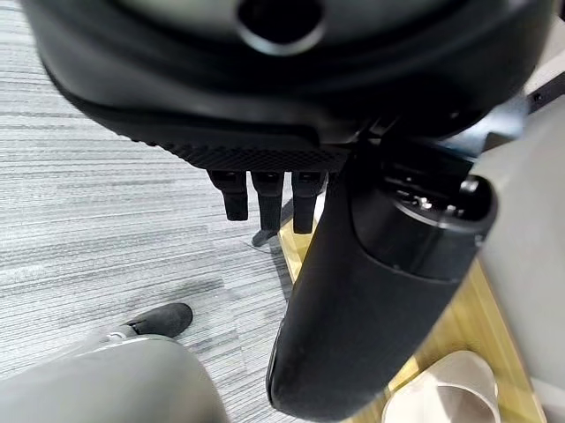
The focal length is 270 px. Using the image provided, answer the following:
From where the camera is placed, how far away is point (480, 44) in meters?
0.042

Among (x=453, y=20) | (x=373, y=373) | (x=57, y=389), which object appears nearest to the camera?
(x=453, y=20)

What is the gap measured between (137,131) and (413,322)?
0.263ft

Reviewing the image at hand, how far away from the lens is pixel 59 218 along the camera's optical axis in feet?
1.685

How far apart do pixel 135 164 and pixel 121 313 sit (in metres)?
0.311

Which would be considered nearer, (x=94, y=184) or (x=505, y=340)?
(x=505, y=340)

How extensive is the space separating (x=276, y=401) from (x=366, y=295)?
0.061m

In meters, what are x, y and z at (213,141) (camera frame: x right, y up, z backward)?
(-0.021, 0.020, -0.067)

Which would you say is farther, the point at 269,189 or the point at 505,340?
the point at 505,340

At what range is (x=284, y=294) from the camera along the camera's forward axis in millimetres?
662

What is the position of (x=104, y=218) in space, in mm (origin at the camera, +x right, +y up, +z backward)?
(-386, 7, -542)

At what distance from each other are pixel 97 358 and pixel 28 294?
18.27 inches

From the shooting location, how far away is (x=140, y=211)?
0.570 m

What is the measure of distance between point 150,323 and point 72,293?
0.160m

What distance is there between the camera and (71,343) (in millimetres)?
480

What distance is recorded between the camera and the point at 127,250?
54.4 centimetres

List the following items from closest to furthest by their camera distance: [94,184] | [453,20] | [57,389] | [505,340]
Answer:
[453,20]
[57,389]
[505,340]
[94,184]

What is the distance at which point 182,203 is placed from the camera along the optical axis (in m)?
0.609

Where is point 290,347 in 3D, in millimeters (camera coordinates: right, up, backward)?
(-1, -38, -81)

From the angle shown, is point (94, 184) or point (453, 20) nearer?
point (453, 20)

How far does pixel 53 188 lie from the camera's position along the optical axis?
52.0 centimetres

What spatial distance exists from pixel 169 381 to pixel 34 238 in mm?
525

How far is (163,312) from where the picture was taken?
50.8cm
